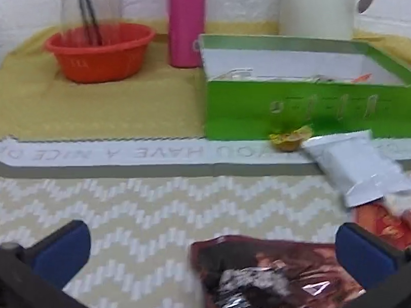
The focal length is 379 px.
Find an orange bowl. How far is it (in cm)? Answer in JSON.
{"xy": [98, 52], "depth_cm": 49.3}
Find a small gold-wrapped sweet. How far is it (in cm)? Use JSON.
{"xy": [288, 137], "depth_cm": 37.9}
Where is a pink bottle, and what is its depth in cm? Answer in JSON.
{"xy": [187, 10], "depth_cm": 57.6}
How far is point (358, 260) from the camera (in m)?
0.117
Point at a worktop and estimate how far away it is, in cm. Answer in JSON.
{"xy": [153, 201], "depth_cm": 30.7}
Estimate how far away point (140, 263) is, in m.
0.246
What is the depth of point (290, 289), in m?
0.210
